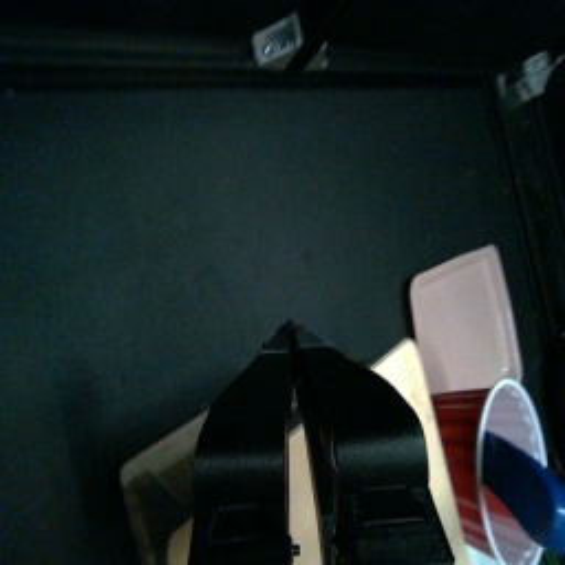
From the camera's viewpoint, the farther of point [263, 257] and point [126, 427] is point [263, 257].
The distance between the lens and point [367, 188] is 36.5 cm.
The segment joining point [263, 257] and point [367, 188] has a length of 14.1 cm.
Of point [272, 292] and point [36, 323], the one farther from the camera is point [272, 292].
